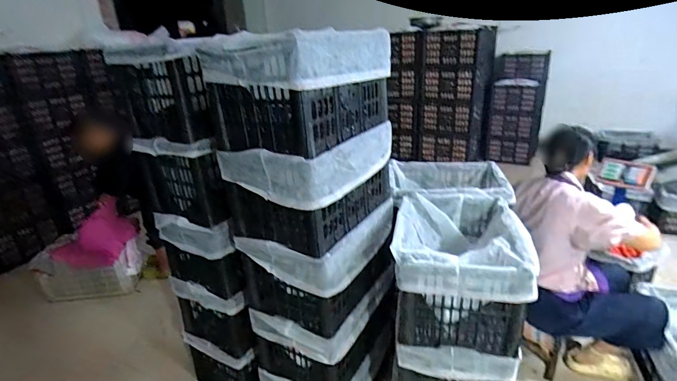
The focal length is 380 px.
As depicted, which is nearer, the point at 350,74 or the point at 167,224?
the point at 350,74

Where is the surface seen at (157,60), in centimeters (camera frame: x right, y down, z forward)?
(-50.9, -36.7, 106.8)

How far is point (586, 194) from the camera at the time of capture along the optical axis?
1.434 metres

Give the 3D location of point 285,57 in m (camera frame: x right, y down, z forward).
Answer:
(-0.117, -0.294, 0.837)

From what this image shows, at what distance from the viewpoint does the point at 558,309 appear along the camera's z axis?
148.6 centimetres

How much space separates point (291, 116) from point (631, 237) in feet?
4.320

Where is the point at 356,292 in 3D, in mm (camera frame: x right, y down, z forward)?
(59, 336, 1249)

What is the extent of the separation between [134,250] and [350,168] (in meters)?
1.743

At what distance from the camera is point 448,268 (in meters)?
1.007

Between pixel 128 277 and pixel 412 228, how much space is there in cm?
183.0

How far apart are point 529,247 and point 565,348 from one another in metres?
0.985

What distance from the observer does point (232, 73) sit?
931 mm

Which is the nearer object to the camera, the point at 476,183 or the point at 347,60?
the point at 347,60

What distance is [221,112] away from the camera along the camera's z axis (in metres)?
1.019

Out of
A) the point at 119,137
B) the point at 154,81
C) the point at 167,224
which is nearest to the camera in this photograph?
the point at 154,81

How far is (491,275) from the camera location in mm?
959

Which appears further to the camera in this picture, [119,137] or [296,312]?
[119,137]

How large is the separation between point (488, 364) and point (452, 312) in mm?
201

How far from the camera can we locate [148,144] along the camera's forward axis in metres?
1.198

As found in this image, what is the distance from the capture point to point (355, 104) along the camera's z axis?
3.581ft

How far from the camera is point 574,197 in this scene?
1.437 m

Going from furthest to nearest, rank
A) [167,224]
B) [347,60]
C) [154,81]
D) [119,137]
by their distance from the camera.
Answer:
[119,137] → [167,224] → [154,81] → [347,60]

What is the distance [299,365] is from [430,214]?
686 millimetres
